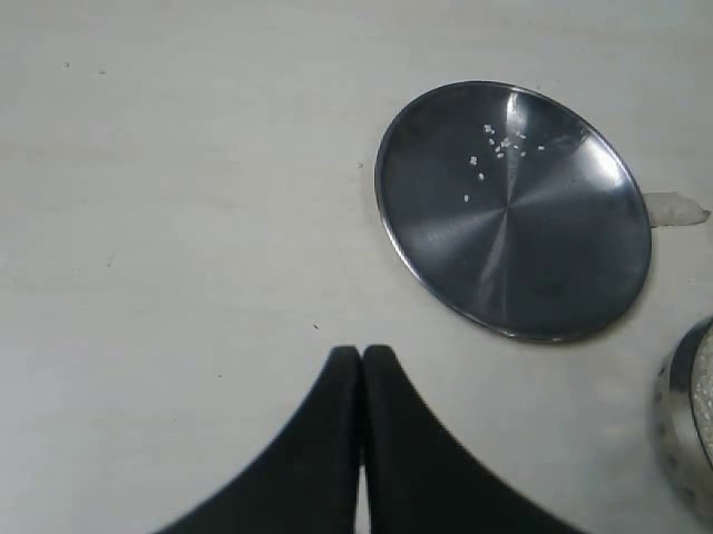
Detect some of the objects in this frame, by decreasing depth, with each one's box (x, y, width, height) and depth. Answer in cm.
- dark metal plate: [375, 82, 277, 258]; 38.7 cm
- silver metal bowl: [654, 318, 59, 200]; 28.1 cm

